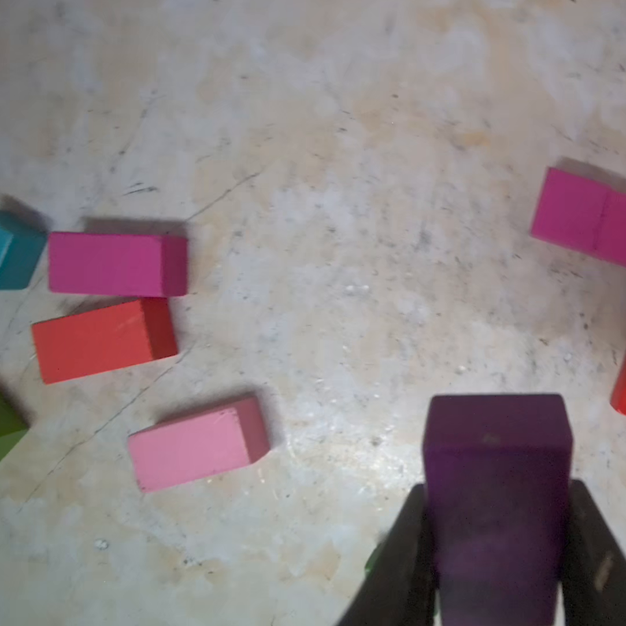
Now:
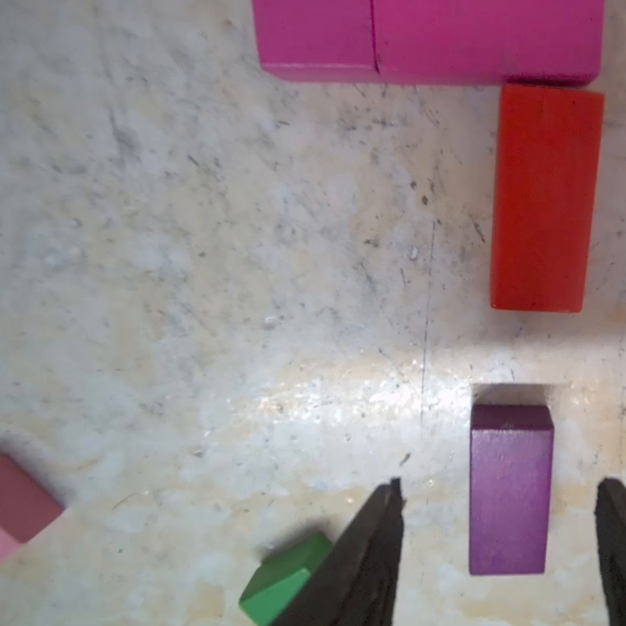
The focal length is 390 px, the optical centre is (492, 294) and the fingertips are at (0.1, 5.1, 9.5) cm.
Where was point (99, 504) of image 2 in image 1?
[293, 455]
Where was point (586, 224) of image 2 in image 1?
out of view
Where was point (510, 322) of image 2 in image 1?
[617, 424]
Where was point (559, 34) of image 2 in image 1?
out of view
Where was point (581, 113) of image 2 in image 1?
out of view
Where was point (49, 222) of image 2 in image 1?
[360, 267]
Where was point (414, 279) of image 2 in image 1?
[562, 373]
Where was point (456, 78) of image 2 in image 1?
out of view
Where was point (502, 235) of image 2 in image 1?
out of view
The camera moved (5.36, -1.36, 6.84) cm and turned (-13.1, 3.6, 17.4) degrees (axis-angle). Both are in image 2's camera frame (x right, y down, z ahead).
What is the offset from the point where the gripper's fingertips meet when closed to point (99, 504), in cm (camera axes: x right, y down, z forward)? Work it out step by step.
Match in image 1: (293, 455)
Lens distortion: small
Without the rotation = (293, 455) rotated by (13.1, -3.6, -17.4) degrees = (321, 414)
Parallax in x = 321 − 99 = 222 px
Pixels from centre = 321 − 492 = -171 px
Depth = (focal length × move right − pixels from centre × move ahead) / parallax = (390 × 5.36 − (-171) × 6.84) / 222 = (2090.4 − (-1169.64)) / 222 = 3260.04 / 222 = 14.7 cm
Right of the camera ≈ -14.9 cm
Down from the camera ≈ 7.4 cm
From the fingertips = (right, down, depth) − fingertips = (-14.9, 7.4, 14.7) − (0.1, 5.1, 9.5) = (-15.0, 2.3, 5.2) cm
Would the fingertips close on that exact spot? no
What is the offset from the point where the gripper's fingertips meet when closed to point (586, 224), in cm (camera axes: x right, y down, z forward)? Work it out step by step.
Match in image 1: out of view, so can't triangulate
Depth by eye ≈ 12.0 cm
Right of the camera ≈ 2.9 cm
Down from the camera ≈ -2.0 cm
From the fingertips = (right, down, depth) − fingertips = (2.9, -2.0, 12.0) − (0.1, 5.1, 9.5) = (2.8, -7.1, 2.5) cm
Would the fingertips close on that exact spot? no
